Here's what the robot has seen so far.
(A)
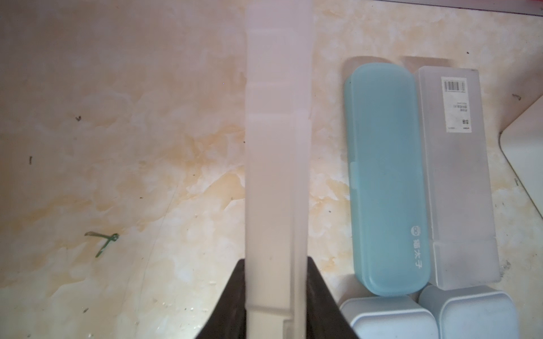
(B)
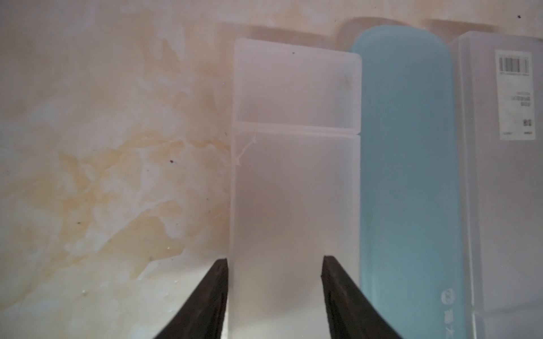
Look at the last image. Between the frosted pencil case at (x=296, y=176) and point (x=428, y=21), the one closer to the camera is the frosted pencil case at (x=296, y=176).
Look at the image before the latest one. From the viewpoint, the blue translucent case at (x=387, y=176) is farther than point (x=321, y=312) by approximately 12.3 centimetres.
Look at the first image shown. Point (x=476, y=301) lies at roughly 18.1 centimetres from the camera.
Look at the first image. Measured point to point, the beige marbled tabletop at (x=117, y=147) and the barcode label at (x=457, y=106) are 33.7 centimetres apart.
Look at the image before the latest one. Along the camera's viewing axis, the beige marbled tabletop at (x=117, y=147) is 17.0 centimetres out.
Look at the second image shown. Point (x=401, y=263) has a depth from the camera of 11.7 centimetres.
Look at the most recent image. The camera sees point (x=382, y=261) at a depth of 11.6 centimetres.
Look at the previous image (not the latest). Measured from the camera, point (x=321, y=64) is 20.7 centimetres away.
